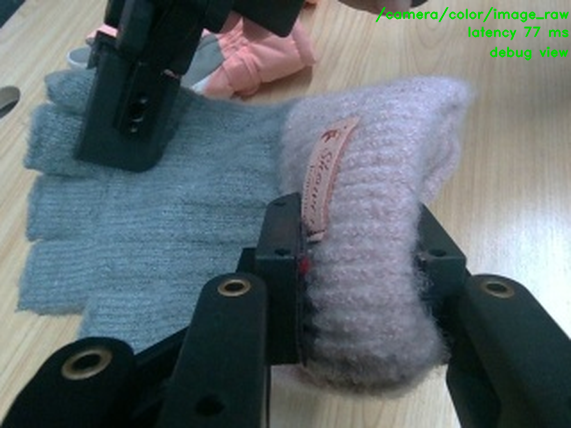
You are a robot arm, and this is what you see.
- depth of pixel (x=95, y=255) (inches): 5
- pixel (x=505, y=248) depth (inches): 8
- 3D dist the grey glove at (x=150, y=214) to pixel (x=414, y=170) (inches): 4
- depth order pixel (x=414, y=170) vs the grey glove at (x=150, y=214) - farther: grey glove at (x=150, y=214)
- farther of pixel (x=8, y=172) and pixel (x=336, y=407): pixel (x=8, y=172)
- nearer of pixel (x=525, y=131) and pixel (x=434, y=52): pixel (x=525, y=131)
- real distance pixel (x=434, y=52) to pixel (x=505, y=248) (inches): 6
